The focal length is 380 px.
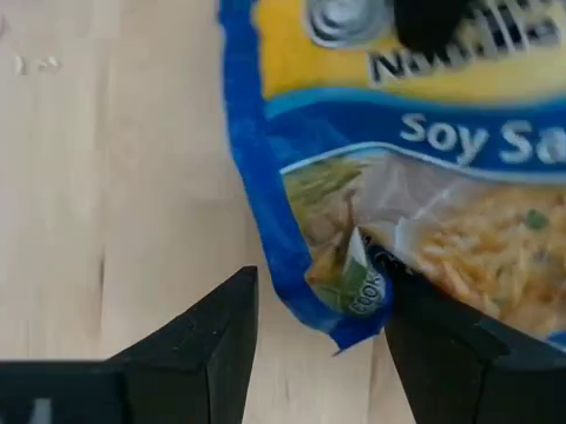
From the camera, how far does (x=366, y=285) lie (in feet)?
0.279

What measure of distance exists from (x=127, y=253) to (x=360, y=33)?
0.096m

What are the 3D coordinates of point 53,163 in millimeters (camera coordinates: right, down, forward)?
(-75, -16, 126)

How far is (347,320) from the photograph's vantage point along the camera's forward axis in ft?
0.294

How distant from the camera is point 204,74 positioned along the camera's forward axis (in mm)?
127

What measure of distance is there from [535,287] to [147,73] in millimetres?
125

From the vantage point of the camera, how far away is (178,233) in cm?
12.7

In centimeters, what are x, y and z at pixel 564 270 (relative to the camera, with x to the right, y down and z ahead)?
(5.9, 1.2, 7.9)

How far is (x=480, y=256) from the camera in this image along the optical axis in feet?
0.271

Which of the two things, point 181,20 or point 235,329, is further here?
point 181,20

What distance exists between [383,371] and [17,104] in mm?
151

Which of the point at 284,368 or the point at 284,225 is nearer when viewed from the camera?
the point at 284,225

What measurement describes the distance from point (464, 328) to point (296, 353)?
7.2 centimetres

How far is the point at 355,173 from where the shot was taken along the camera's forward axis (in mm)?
88

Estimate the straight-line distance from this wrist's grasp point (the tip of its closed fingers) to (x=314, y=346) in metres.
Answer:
0.033

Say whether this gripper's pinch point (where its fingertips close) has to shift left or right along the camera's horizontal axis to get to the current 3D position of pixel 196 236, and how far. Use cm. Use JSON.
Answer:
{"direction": "left", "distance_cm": 4.1}

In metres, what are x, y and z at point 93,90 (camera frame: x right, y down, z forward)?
(-0.062, -0.040, 0.126)

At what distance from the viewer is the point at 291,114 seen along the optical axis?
9.0cm

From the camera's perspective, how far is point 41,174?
0.126 m

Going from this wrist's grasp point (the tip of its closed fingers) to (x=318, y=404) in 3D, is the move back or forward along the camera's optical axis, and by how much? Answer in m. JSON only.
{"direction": "forward", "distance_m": 0.020}

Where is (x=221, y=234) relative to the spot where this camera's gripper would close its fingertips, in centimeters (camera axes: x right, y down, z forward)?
(-3.2, -1.2, 1.9)

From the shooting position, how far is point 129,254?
0.416 ft

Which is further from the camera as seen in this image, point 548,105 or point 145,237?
point 145,237

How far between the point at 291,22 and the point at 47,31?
0.088 meters

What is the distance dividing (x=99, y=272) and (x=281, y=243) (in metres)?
0.070
